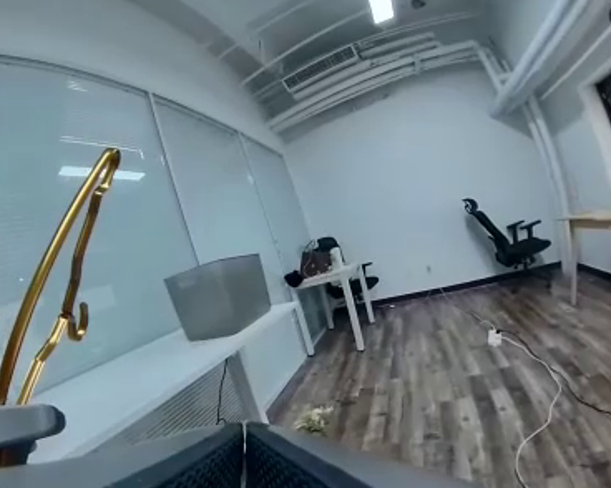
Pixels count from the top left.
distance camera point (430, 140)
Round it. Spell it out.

three hundred twenty-one centimetres

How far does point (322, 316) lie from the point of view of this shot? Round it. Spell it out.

three hundred eight centimetres

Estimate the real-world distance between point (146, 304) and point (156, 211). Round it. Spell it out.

fifty-four centimetres

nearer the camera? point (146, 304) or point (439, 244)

point (146, 304)

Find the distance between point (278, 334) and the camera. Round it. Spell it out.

one hundred ninety-nine centimetres

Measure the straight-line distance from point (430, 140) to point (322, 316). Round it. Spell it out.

two hundred sixty-six centimetres

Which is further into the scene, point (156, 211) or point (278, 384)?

point (278, 384)

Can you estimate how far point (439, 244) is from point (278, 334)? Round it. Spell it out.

two hundred forty-two centimetres

